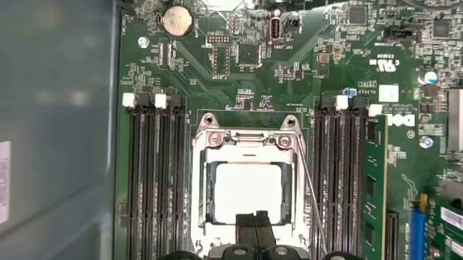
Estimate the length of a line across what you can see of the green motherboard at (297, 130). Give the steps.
Real size ≈ 22.6 cm
Edges: (117, 126), (448, 134)
Apparent size = sqrt((448 - 117)^2 + (134 - 126)^2) = 331 px
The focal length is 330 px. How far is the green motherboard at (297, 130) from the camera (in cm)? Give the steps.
Distance from the camera = focal length * real size / apparent size = 330 * 22.6 / 331 = 22.5 cm
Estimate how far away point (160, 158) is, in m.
0.219
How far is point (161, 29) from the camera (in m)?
0.224
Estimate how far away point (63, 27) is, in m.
0.156
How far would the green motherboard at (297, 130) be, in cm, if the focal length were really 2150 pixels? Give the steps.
Distance from the camera = focal length * real size / apparent size = 2150 * 22.6 / 331 = 146.8 cm
